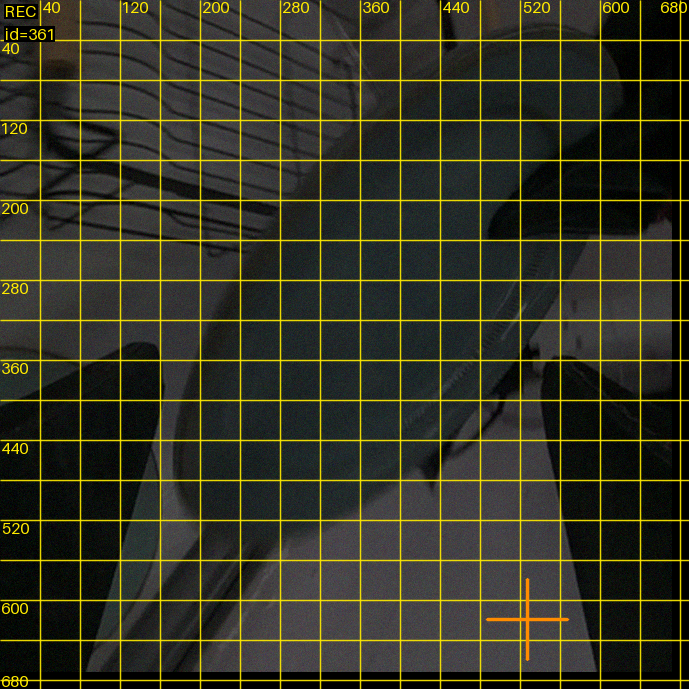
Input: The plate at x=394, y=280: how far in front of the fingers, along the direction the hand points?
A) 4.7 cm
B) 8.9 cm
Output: B
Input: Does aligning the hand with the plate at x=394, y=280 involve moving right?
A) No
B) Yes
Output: B
